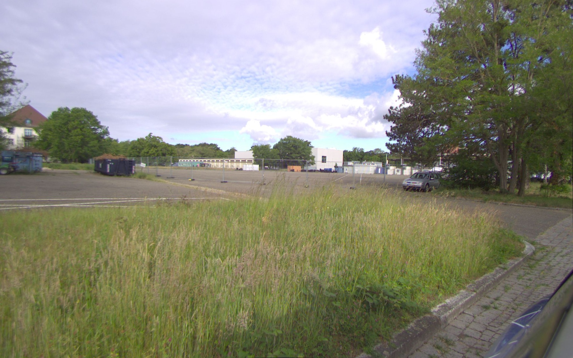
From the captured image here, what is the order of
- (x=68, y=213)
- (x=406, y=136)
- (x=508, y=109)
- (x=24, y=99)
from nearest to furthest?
(x=68, y=213), (x=508, y=109), (x=24, y=99), (x=406, y=136)

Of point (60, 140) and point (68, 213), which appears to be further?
point (60, 140)

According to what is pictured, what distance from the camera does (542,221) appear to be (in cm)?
964

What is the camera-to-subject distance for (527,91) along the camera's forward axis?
13933 mm

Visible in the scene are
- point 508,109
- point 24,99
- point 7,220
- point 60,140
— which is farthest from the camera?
point 60,140

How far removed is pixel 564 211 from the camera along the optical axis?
12.6 metres

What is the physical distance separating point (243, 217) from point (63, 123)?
244 feet

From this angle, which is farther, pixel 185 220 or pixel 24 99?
pixel 24 99

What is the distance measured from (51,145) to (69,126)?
11956 mm

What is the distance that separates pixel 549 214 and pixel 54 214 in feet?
51.0

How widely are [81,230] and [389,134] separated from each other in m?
28.3

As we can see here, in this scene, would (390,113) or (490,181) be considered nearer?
(490,181)

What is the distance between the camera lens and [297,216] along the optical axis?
19.1 feet

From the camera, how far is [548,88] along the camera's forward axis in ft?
40.8

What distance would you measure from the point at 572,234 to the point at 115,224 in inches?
427

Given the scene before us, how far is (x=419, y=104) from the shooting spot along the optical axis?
867 inches

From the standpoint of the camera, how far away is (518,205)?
14.1 meters

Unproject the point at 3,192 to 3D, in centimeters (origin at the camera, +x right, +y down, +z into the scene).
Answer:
(-970, 57, 1028)

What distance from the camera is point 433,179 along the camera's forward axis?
22058 mm

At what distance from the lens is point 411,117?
25761mm

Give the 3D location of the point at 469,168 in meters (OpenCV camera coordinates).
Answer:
(11.91, -0.44, 18.91)

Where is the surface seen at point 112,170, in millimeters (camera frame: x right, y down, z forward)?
(-15926, -483, 27633)

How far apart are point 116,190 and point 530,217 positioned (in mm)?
16354
